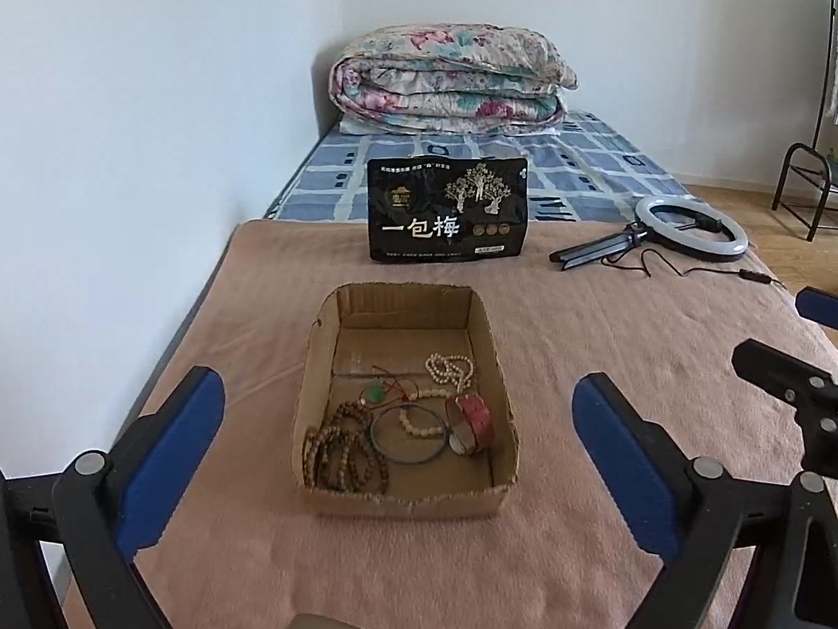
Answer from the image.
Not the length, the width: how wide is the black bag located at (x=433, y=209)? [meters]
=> Approx. 0.150 meters
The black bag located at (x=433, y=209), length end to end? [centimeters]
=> Approx. 23.1 centimeters
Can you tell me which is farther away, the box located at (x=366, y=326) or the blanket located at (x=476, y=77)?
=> The blanket
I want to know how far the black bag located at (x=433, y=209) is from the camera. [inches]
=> Approx. 24.1 inches
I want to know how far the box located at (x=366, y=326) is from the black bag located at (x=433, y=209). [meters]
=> Approx. 0.200 meters
